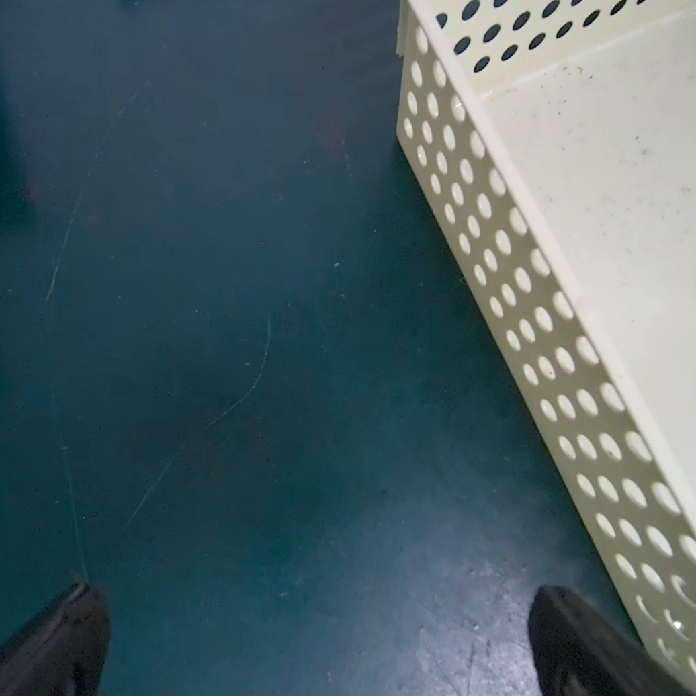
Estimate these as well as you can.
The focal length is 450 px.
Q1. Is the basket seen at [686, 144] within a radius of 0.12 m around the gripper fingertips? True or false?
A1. false

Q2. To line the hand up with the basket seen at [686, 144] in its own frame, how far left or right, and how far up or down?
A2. right by 0.178 m, then up by 0.076 m

